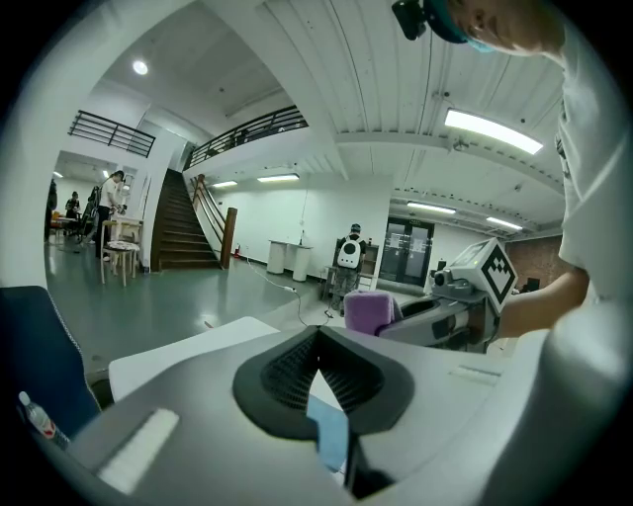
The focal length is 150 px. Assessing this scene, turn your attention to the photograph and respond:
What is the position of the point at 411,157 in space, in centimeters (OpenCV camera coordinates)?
(167.1, -165.7, 208.1)

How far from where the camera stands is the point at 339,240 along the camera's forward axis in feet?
10.324

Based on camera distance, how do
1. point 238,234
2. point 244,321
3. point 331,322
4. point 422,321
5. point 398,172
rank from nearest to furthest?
point 422,321 < point 244,321 < point 331,322 < point 398,172 < point 238,234

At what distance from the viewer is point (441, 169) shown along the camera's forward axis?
207.9cm

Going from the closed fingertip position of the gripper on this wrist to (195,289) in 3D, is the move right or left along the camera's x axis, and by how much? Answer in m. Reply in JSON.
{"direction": "left", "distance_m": 1.526}

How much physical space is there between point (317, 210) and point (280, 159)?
4.748 ft

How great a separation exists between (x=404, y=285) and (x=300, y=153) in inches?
205.83

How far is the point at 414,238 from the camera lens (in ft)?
15.776

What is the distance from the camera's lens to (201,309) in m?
1.209

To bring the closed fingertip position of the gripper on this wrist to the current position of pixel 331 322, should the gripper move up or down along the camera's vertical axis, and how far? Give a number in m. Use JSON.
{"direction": "down", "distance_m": 1.021}

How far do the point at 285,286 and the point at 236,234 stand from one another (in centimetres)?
280.6

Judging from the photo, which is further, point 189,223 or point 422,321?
point 189,223

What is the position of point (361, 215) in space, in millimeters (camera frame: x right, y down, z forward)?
(982, -790, 3092)

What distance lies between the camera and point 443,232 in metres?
4.351

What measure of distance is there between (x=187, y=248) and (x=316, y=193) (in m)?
3.061

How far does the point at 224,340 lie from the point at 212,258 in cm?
297.4

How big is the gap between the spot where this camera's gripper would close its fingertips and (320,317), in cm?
237.0

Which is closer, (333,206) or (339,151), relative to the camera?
(339,151)

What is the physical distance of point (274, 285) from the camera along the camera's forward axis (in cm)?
249.7

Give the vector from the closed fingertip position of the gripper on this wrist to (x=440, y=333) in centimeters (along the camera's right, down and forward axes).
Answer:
(12.3, 3.2, 0.8)

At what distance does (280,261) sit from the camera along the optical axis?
3.411 metres

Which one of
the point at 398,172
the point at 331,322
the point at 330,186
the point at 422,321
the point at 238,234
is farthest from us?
the point at 238,234

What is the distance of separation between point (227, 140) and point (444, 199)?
6.077 metres

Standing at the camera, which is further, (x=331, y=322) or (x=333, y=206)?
(x=333, y=206)

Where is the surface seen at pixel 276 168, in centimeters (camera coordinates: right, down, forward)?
(-99.4, -213.0, 342.6)

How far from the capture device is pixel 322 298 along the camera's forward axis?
119.20 inches

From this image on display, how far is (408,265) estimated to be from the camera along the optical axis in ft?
16.084
